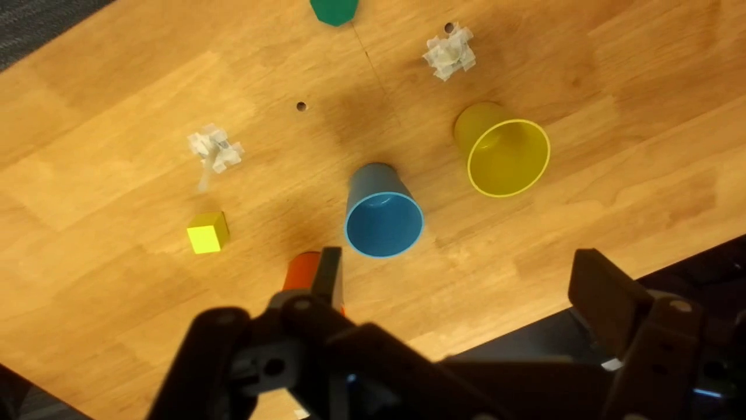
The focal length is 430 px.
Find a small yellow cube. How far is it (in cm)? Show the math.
Pixel: (206, 234)
Opposite edges: (203, 212), (213, 253)
Size in the image = √((213 − 203)² + (253 − 212)²) = 42 px
True size ≈ 4.5 cm
Distance = focal length × true size ÷ size in the image = 430 × 4.5 ÷ 42 = 46.1 cm
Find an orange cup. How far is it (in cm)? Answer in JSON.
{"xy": [300, 272], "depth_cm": 48.1}
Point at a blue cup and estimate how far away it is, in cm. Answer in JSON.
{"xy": [385, 227], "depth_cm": 45.9}
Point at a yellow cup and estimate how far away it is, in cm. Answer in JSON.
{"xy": [509, 157], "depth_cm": 43.5}
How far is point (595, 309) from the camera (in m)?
0.14
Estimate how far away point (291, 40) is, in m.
0.39
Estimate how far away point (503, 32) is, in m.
0.41
